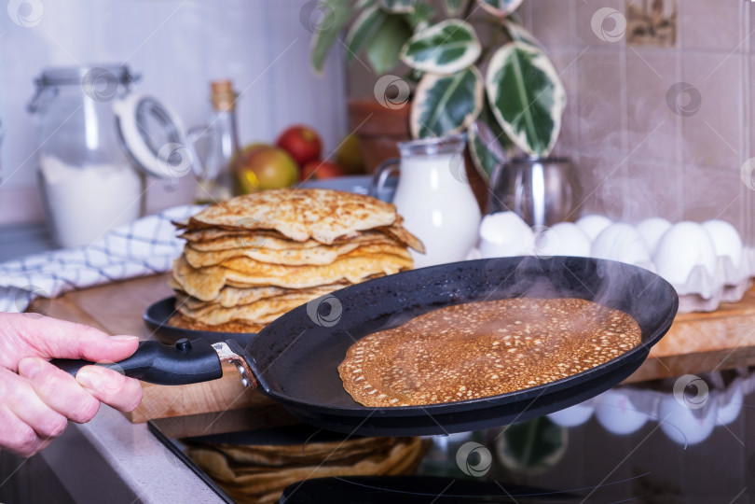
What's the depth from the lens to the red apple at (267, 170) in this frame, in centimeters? Maybe 152.5 centimeters.
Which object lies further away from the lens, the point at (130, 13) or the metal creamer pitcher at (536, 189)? That would be the point at (130, 13).
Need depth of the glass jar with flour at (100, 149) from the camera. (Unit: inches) It's about 54.1 inches away.
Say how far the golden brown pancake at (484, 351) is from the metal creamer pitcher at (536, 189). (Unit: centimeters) The distance is about 34.4 centimeters.
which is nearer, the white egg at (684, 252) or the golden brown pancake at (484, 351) The golden brown pancake.
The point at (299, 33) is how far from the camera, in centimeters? Roughly 172.3 centimeters.
